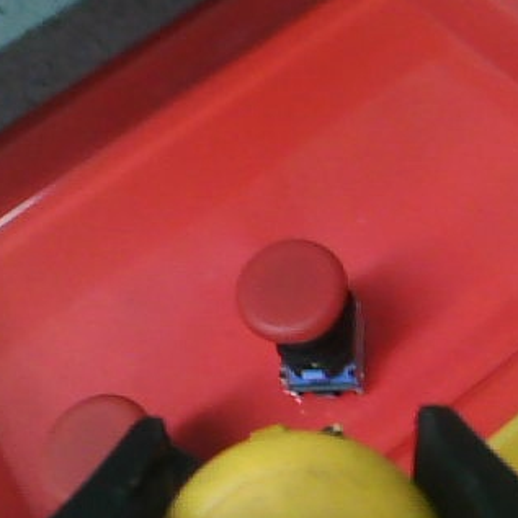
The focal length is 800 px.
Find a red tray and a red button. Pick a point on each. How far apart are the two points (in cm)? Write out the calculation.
Red tray: at (373, 102), depth ≈ 39.1 cm
Red button: at (293, 290), depth ≈ 27.0 cm
Offset in the image plane ≈ 9.5 cm
Depth offset = 39.1 - 27.0 = 12.1 cm
Total distance = √(offset in the image plane² + depth offset²) = √(9.5² + 12.1²) = 15.4 cm
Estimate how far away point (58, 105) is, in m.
0.38
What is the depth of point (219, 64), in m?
0.42
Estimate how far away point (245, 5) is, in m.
0.40
